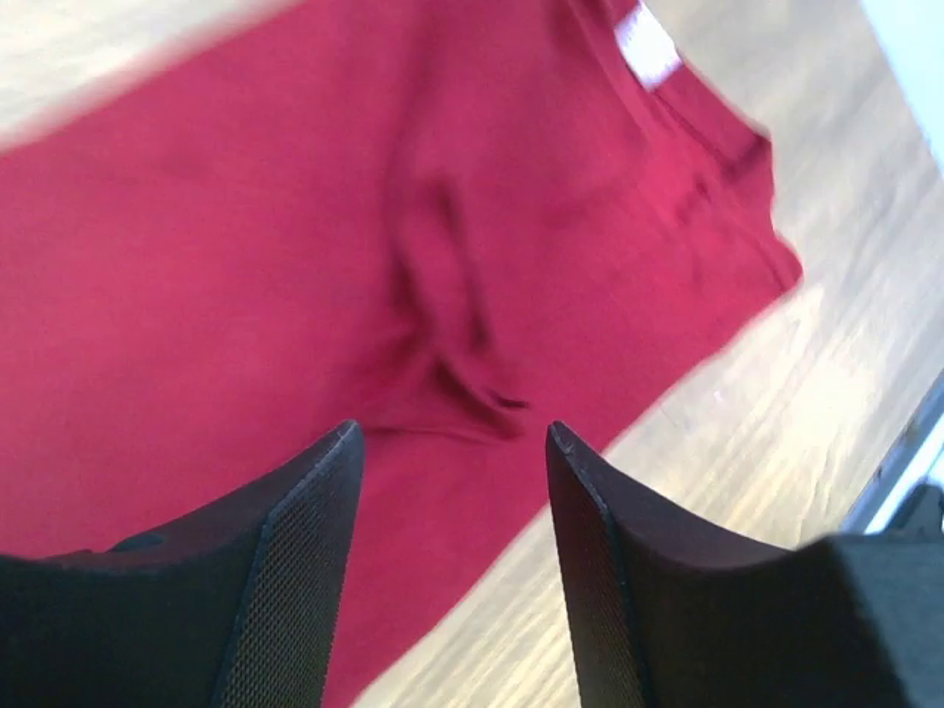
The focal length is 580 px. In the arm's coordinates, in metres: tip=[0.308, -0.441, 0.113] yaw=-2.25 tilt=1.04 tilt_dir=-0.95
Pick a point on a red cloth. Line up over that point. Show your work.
Red cloth: at (421, 220)
Going straight down, the gripper lands at: (373, 430)
Offset right in the picture: about 0.018 m
Offset up in the picture: about 0.085 m
Picture right, in the arm's axes = (cos(yaw), sin(yaw)) = (cos(-2.25), sin(-2.25)) = (-0.628, -0.778)
Picture up, in the arm's axes = (-sin(yaw), cos(yaw)) = (0.778, -0.628)
Move = offset right * picture right + offset up * picture up = 0.018 * (-0.628, -0.778) + 0.085 * (0.778, -0.628) = (0.055, -0.067) m
Goal = tip + move = (0.308, -0.441) + (0.055, -0.067) = (0.363, -0.508) m
Length of the move = sqrt(0.055^2 + (-0.067)^2) = 0.087 m
Lined up before moving (within 0.02 m)? 0.087 >= 0.02, so no
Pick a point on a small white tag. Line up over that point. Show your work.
Small white tag: at (646, 47)
Going straight down, the gripper lands at: (373, 430)
Offset right in the picture: about 0.137 m
Offset up in the picture: about 0.194 m
Picture right, in the arm's axes = (cos(yaw), sin(yaw)) = (cos(-2.25), sin(-2.25)) = (-0.628, -0.778)
Picture up, in the arm's axes = (-sin(yaw), cos(yaw)) = (0.778, -0.628)
Move = offset right * picture right + offset up * picture up = 0.137 * (-0.628, -0.778) + 0.194 * (0.778, -0.628) = (0.065, -0.228) m
Goal = tip + move = (0.308, -0.441) + (0.065, -0.228) = (0.373, -0.669) m
Length of the move = sqrt(0.065^2 + (-0.228)^2) = 0.237 m
Lined up before moving (within 0.02 m)? 0.237 >= 0.02, so no
